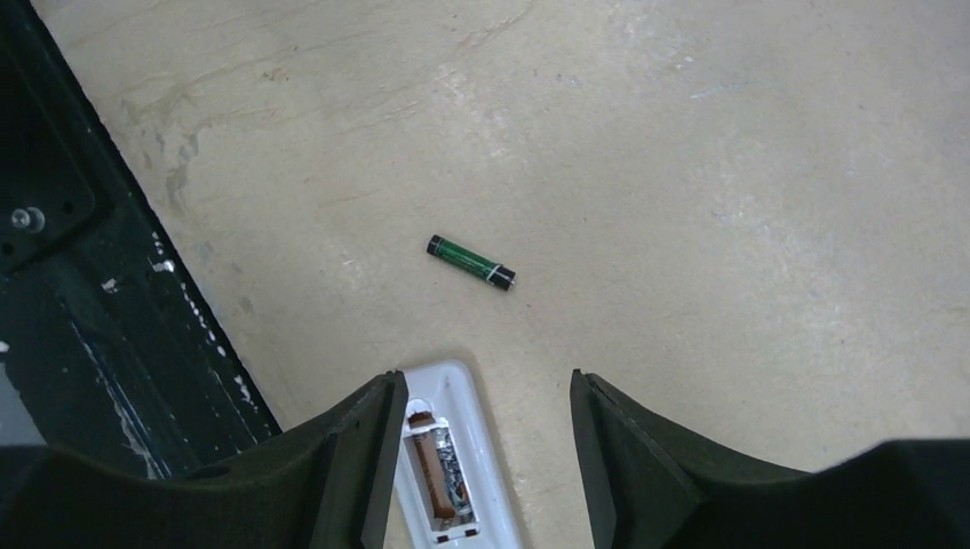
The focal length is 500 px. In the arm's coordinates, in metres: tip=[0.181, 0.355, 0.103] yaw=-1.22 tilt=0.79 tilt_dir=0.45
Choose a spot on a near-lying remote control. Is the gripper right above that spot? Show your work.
Near-lying remote control: at (447, 458)
Where the gripper would land: (509, 330)
Gap right in the image ≈ -0.027 m
Gap up in the image ≈ -0.056 m
Image right, in the arm's axes = (cos(yaw), sin(yaw)) = (cos(-1.22), sin(-1.22)) = (0.344, -0.939)
Image up, in the arm's axes = (-sin(yaw), cos(yaw)) = (0.939, 0.344)
Move = gap right × image right + gap up × image up = -0.027 × (0.344, -0.939) + (-0.056) × (0.939, 0.344) = (-0.062, 0.006) m
Target = tip + move = (0.181, 0.355) + (-0.062, 0.006) = (0.119, 0.361) m
Distance to move = √((-0.062)² + 0.006²) = 0.062 m
Lined up (within 0.02 m)? 0.062 ≥ 0.02, so no
